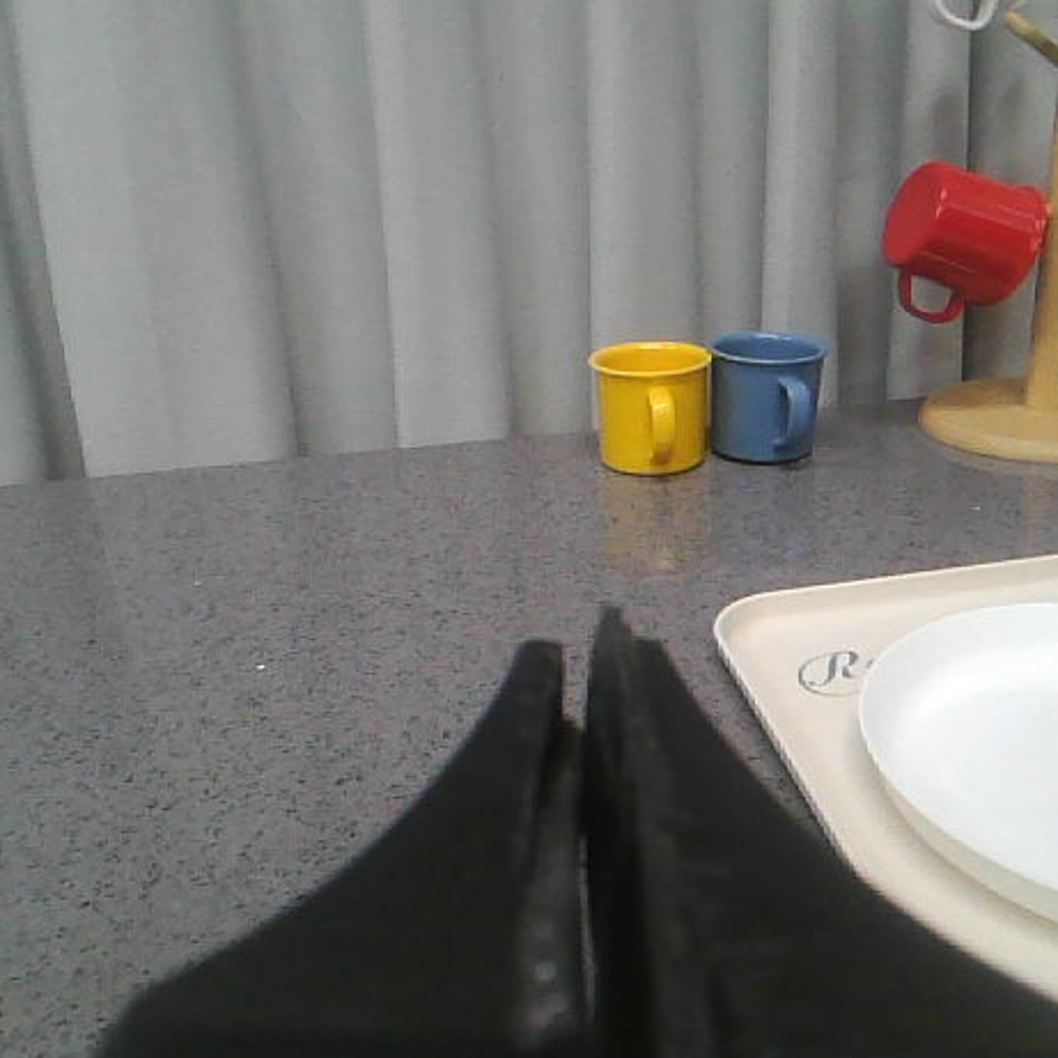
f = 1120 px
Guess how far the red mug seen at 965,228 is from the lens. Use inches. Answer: It's roughly 25.9 inches from the lens.
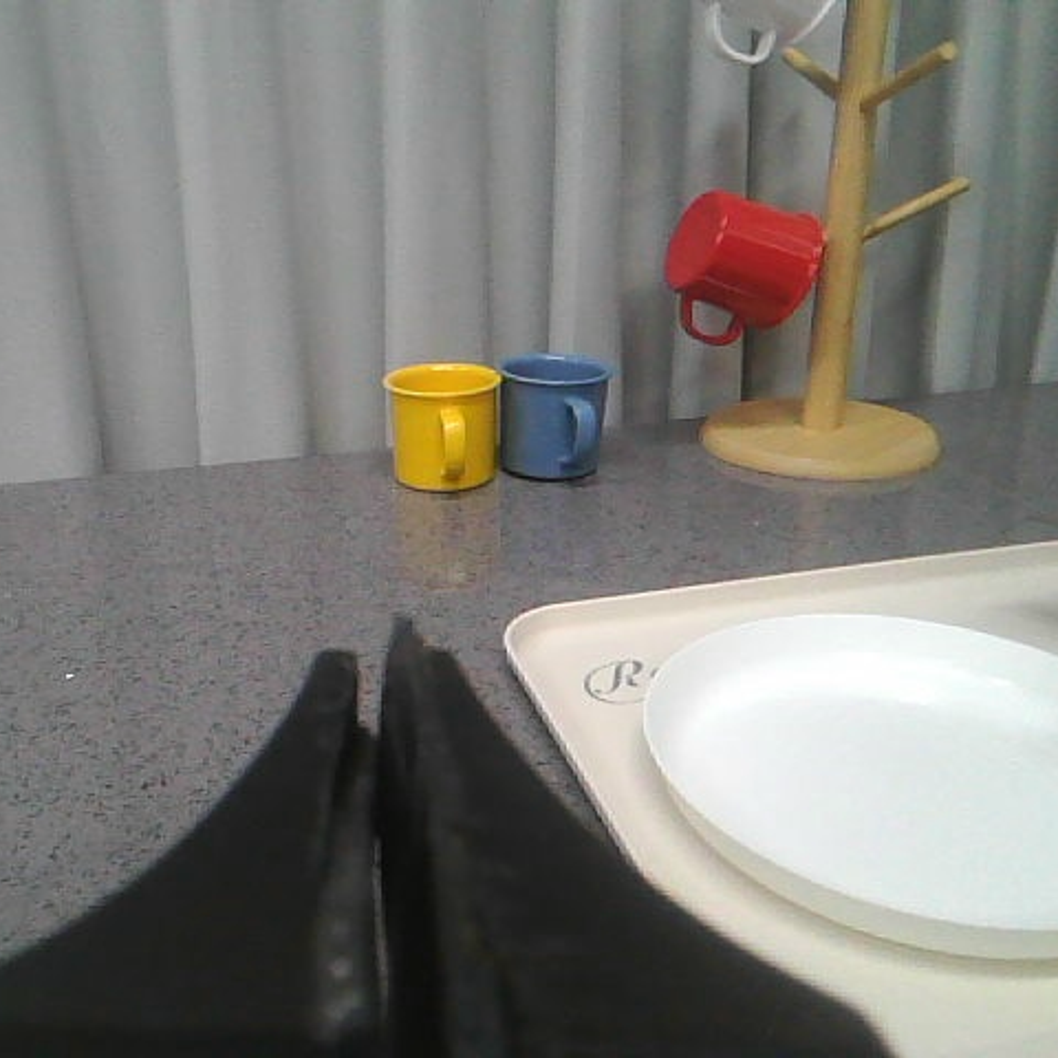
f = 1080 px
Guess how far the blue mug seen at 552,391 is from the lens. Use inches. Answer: It's roughly 26.7 inches from the lens.
